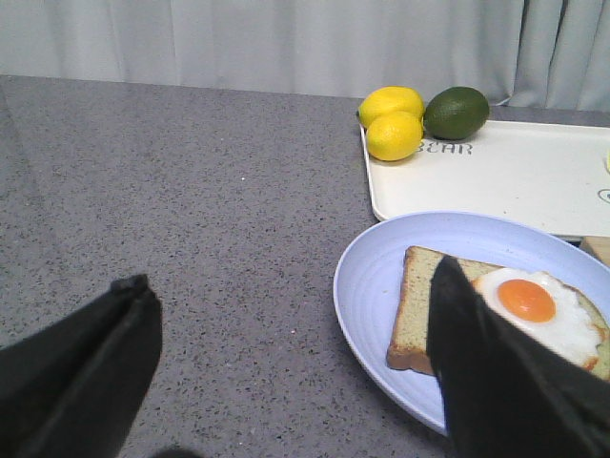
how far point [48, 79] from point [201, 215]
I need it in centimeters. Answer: 46.7
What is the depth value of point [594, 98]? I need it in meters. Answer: 0.734
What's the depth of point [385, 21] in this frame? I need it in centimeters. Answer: 67.9
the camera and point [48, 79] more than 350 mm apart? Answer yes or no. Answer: yes
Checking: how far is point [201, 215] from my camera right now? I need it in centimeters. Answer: 45.5
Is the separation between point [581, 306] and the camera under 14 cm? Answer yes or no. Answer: no
